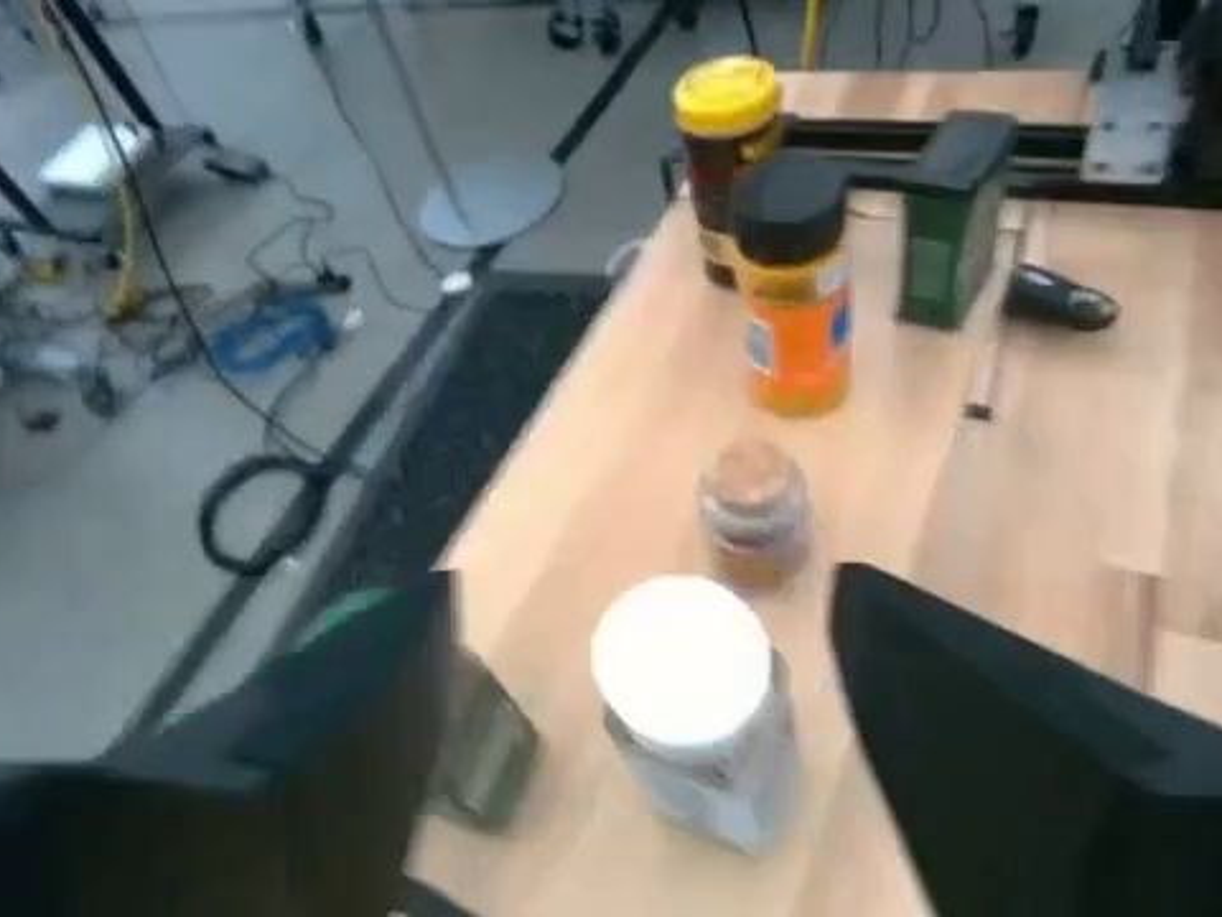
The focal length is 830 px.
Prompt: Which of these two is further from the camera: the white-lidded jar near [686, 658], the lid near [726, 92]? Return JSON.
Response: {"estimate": "lid"}

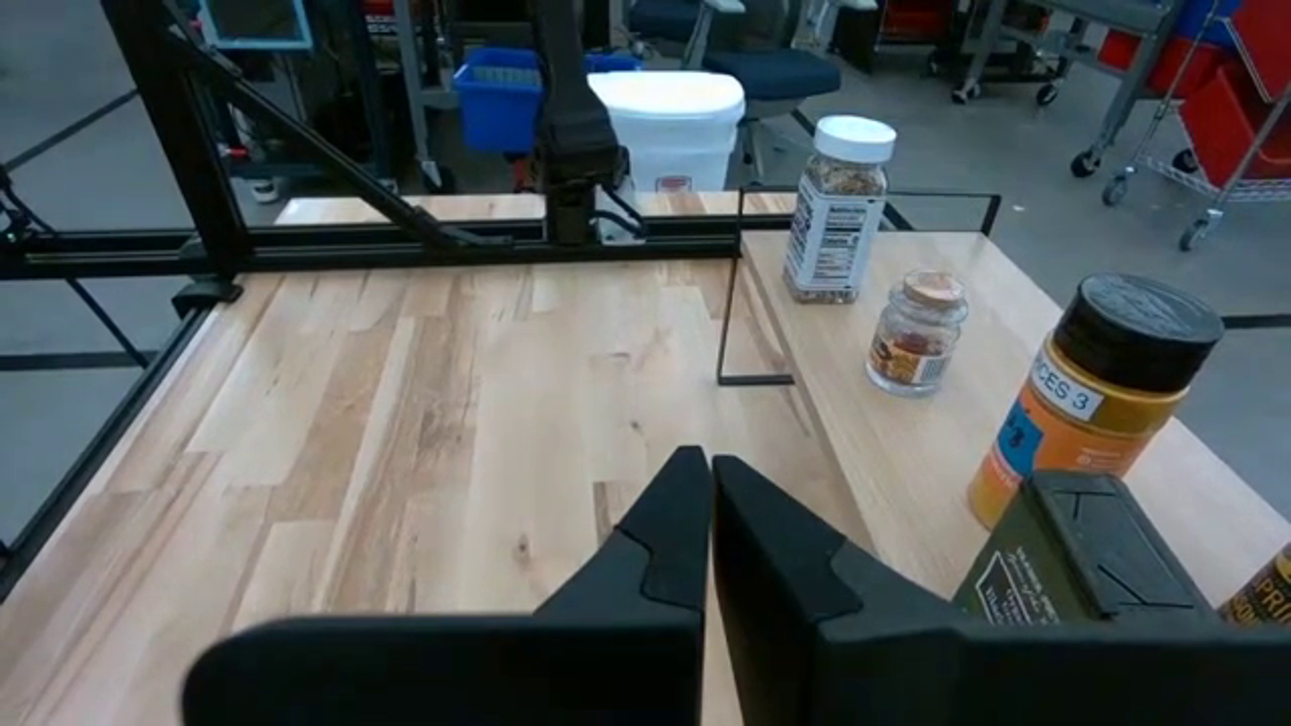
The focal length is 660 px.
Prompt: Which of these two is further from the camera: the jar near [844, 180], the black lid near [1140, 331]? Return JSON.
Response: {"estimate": "jar"}

